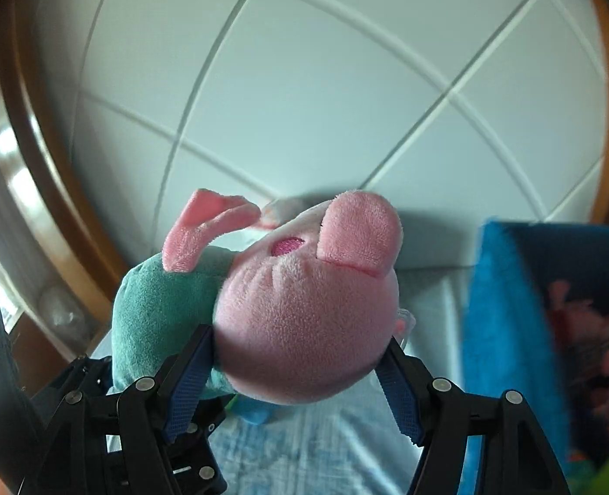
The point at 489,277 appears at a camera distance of 30.7cm.
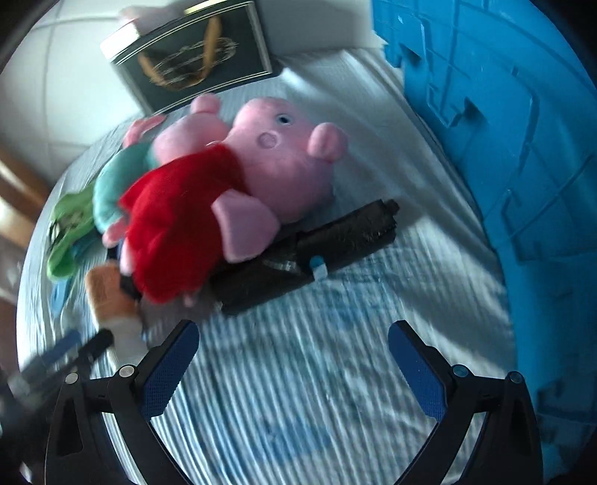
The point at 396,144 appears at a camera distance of 23.4cm.
